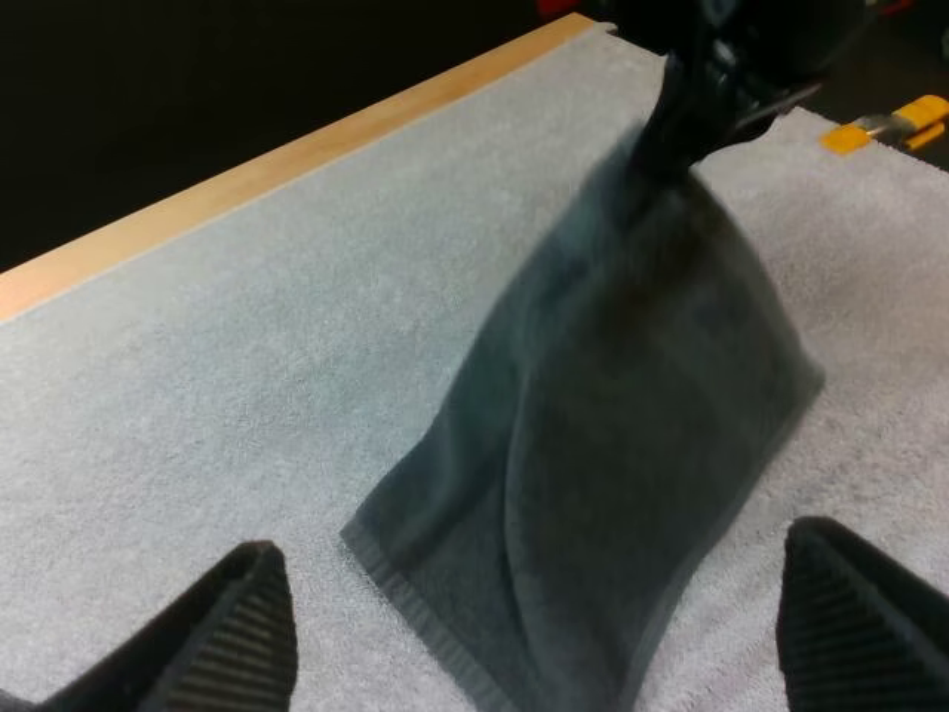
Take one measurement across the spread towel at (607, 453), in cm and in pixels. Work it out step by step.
True span ≈ 18.4 cm
Opposite edges: (465, 358), (724, 531)
Span in the image = √((724 - 465)² + (531 - 358)²) = 311 px
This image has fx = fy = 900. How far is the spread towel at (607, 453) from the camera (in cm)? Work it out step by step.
Depth = focal length × true span / span in the image = 900 × 18.4 / 311 = 53.2 cm
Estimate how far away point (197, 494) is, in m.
0.511
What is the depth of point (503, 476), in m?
0.495
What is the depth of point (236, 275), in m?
0.638
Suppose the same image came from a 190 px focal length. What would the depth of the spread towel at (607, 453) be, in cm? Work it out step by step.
Depth = focal length × true span / span in the image = 190 × 18.4 / 311 = 11.2 cm
